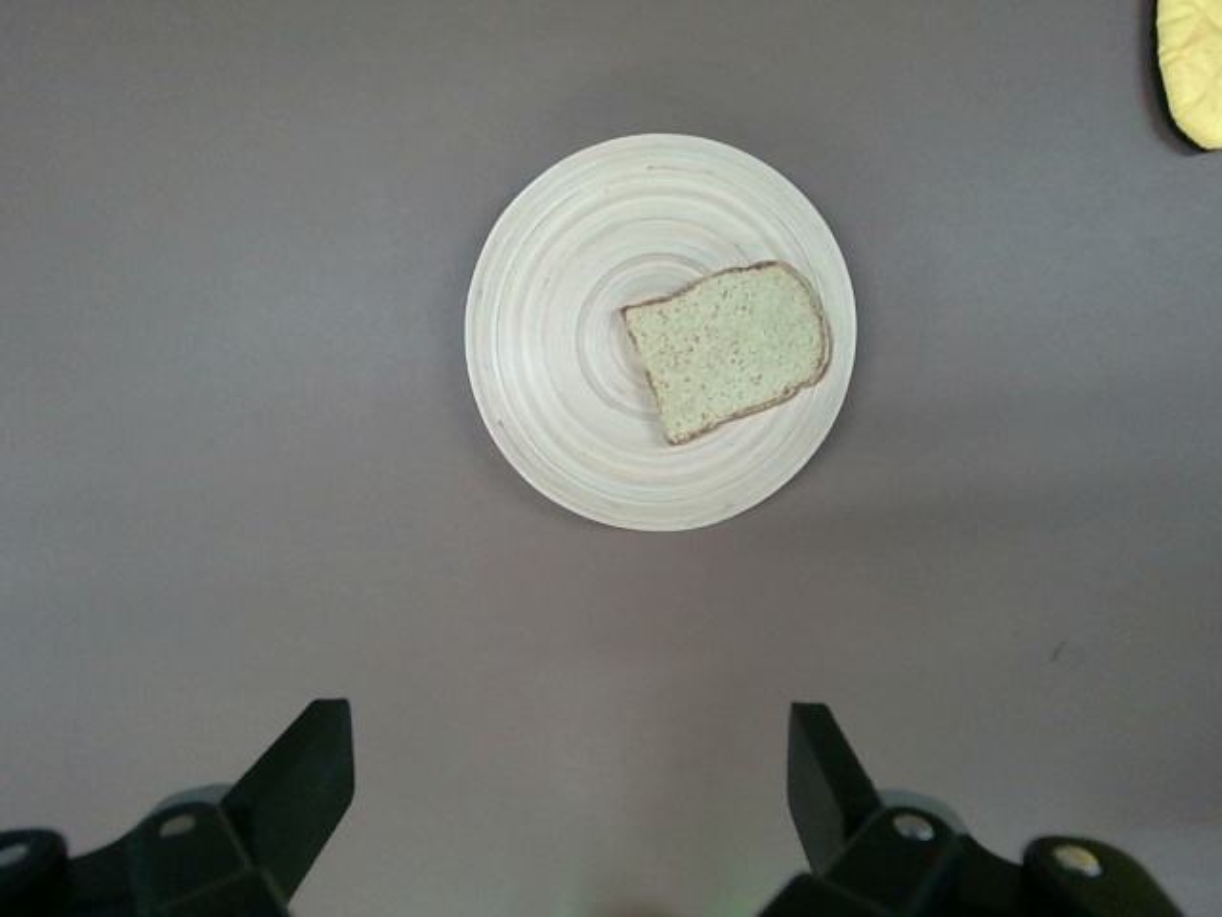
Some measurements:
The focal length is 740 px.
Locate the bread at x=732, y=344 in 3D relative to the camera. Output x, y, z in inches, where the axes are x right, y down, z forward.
(3.5, -3.7, 22.5)
